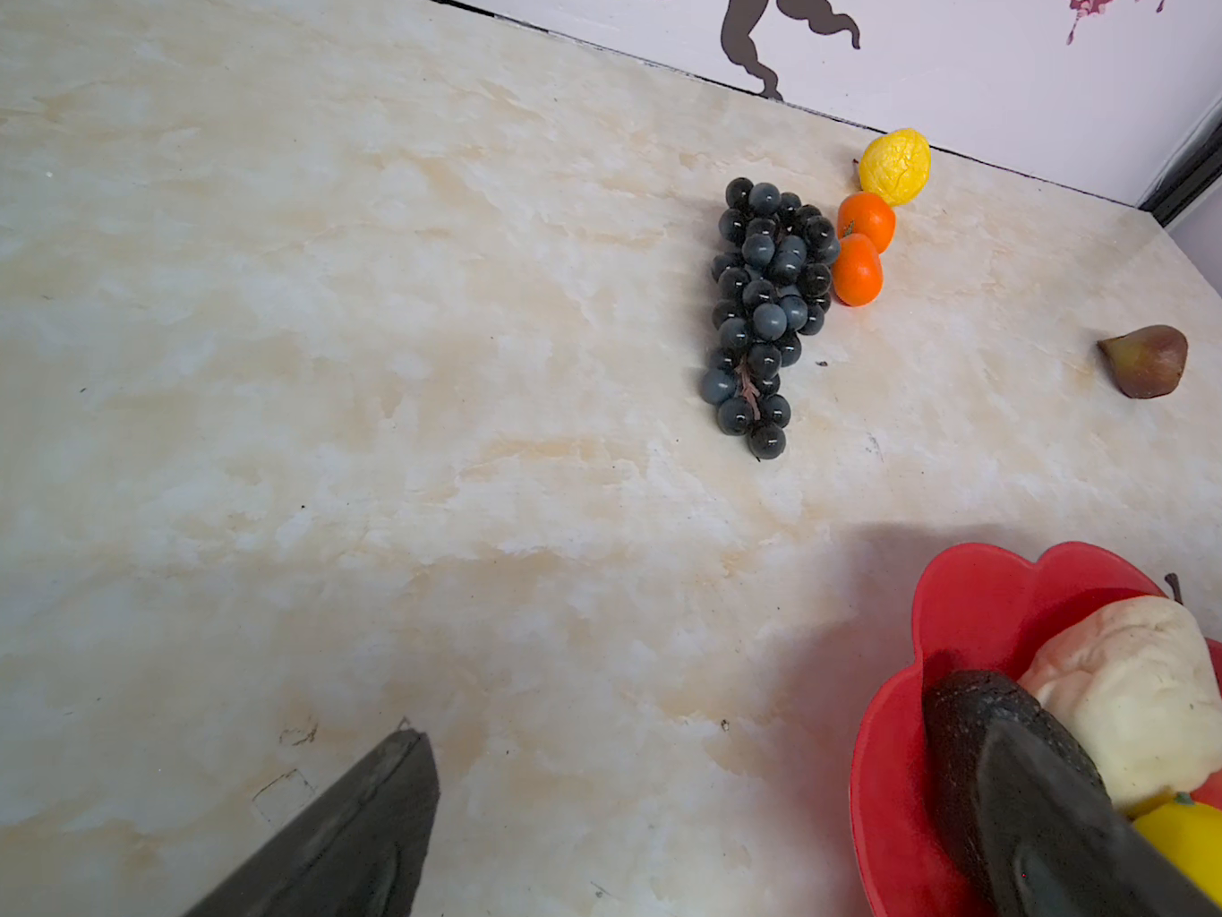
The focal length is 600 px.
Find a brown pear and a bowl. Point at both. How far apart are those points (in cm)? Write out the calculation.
Brown pear: pixel (1148, 355), depth ≈ 44.8 cm
Bowl: pixel (992, 605), depth ≈ 26.4 cm
Difference in the image plane ≈ 24.0 cm
Depth difference = 44.8 - 26.4 = 18.4 cm
Straight-line distance = √(difference in the image plane² + depth difference²) = √(24.0² + 18.4²) = 30.2 cm
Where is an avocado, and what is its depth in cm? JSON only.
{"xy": [974, 698], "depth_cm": 22.2}
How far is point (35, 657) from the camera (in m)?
0.17
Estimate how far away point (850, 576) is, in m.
0.29
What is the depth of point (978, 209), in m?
0.56
